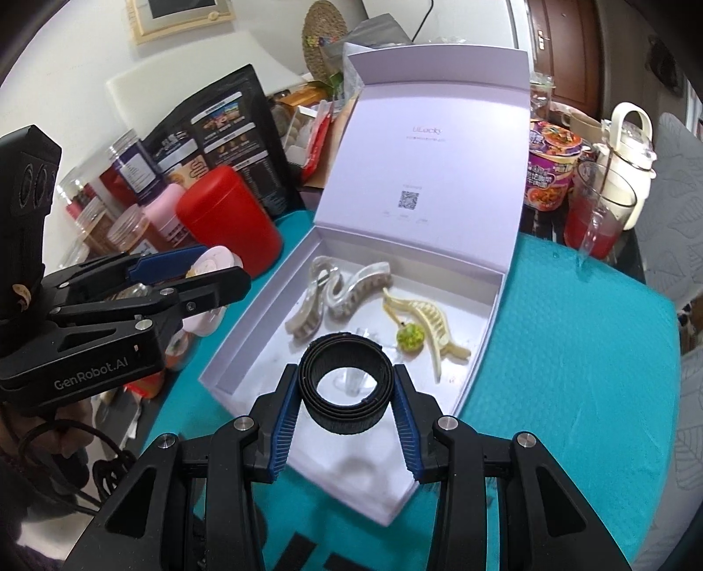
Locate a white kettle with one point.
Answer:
[623, 145]

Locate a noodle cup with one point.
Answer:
[549, 166]

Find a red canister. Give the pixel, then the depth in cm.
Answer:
[229,219], 30.9 cm

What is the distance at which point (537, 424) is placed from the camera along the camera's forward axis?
0.17 m

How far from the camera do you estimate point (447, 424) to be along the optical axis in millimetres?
73

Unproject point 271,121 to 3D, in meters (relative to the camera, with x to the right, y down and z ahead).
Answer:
(-0.105, -0.252, 0.312)

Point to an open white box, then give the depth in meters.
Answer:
[494,308], 0.201 meters

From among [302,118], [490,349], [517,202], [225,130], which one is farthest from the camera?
[302,118]

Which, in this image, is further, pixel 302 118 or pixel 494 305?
pixel 302 118

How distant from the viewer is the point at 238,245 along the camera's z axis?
13.22 inches

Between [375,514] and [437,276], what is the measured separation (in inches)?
8.74

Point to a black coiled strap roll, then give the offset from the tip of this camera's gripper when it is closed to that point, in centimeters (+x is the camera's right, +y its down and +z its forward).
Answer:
(346, 380), offset (-0.1, 4.2, 12.7)

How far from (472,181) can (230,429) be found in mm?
265

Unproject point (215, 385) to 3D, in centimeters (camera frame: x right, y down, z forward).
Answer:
(-13.9, 9.1, 25.5)

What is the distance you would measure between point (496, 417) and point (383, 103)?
37.0 cm

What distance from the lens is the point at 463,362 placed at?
22.9 cm

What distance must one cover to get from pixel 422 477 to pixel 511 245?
0.694 ft

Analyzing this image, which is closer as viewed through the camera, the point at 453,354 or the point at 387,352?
the point at 453,354

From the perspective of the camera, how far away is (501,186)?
0.673 ft

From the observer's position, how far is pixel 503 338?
0.23 metres

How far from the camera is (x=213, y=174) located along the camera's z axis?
0.30 metres

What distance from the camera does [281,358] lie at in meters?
0.29
